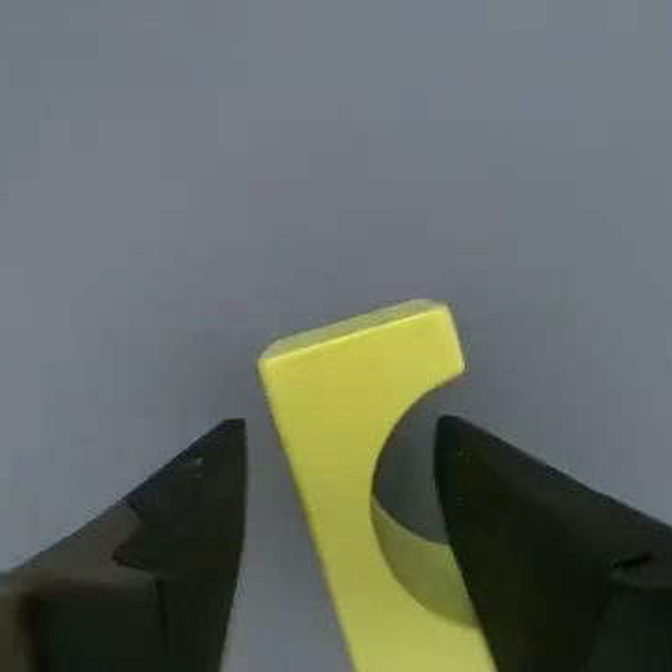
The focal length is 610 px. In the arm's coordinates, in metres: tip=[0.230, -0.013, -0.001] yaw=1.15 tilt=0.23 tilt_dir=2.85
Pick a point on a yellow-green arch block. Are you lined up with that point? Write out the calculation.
Yellow-green arch block: pixel (357, 465)
Where the gripper would land: (339, 447)
Gap right in the image ≈ 0.002 m
Gap up in the image ≈ 0.004 m
Image right, in the arm's axes = (cos(yaw), sin(yaw)) = (cos(1.15), sin(1.15)) = (0.408, 0.913)
Image up, in the arm's axes = (-sin(yaw), cos(yaw)) = (-0.913, 0.408)
Move = gap right · image right + gap up · image up = 0.002 · (0.408, 0.913) + 0.004 · (-0.913, 0.408) = (-0.003, 0.003) m
New position = tip + move = (0.230, -0.013) + (-0.003, 0.003) = (0.227, -0.010) m
Distance to move = √((-0.003)² + 0.003²) = 0.004 m
Lined up (within 0.02 m)? 0.004 < 0.02, so yes
